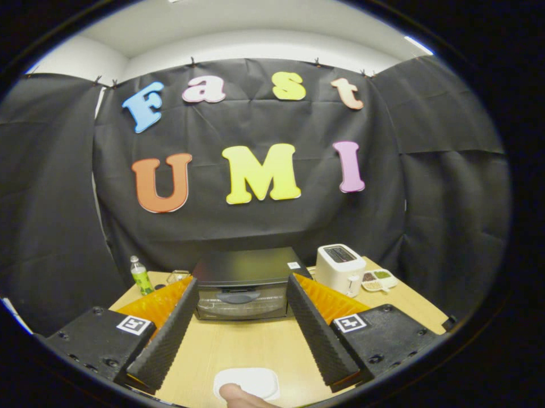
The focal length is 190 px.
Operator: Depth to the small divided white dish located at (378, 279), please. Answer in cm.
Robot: Maybe 60.1 centimeters.
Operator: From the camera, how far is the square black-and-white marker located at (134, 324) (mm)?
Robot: That's 49 millimeters.
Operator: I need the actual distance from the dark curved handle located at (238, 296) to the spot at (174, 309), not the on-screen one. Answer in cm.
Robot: About 35.2 centimeters.
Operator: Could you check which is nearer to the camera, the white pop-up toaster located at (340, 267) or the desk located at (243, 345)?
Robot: Pretty sure it's the desk.
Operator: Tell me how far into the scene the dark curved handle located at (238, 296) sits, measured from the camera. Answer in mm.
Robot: Around 385 millimeters.
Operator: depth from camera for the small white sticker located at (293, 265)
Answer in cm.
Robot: Roughly 50.9 centimeters.
